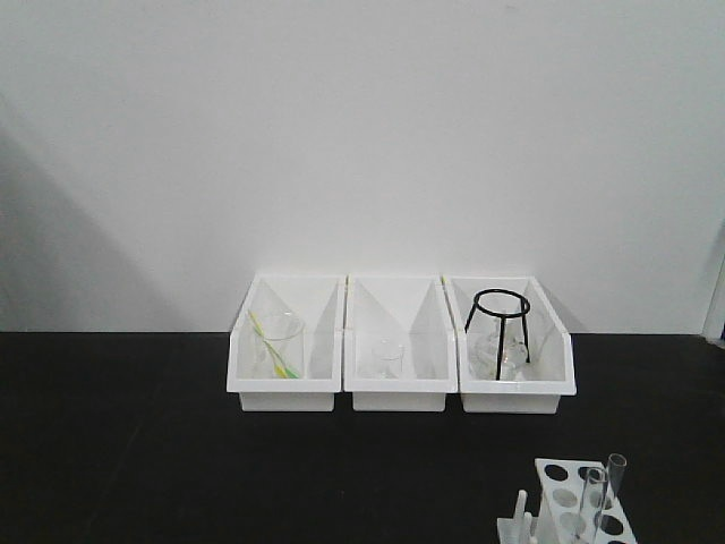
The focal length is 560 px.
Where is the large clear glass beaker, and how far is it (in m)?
(278, 337), 0.950 m
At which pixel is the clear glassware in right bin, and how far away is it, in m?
(497, 351), 0.856 m
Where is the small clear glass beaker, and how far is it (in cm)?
(386, 353), 90.5 cm
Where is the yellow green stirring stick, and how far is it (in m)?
(281, 368), 0.864 m
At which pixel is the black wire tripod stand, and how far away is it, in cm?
(475, 306), 92.9 cm
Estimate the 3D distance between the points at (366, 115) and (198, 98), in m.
0.250
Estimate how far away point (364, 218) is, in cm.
90.0
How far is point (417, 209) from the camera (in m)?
0.891
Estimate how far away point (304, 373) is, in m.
0.870
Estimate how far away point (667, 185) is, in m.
0.872
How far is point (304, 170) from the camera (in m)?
0.866
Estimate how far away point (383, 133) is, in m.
0.842
